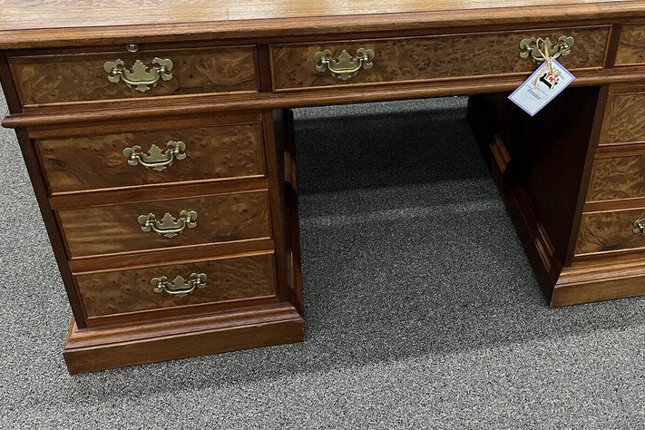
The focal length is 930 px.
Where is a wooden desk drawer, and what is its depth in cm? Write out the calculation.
Location: (430, 56)
Edge pixels: (274, 68), (605, 45)
Apparent span = sqrt((605 - 274)^2 + (68 - 45)^2) = 332 px
Actual span ≈ 61.4 cm
Depth = focal length * actual span / apparent span = 930 * 61.4 / 332 = 172.0 cm
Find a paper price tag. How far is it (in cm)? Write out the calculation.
Location: (542, 87)
Edge pixels: (517, 104), (565, 69)
Apparent span = sqrt((565 - 517)^2 + (104 - 69)^2) = 59 px
Actual span ≈ 11.4 cm
Depth = focal length * actual span / apparent span = 930 * 11.4 / 59 = 179.7 cm
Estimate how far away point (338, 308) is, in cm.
209.6
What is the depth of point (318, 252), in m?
2.256
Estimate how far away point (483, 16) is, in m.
1.666
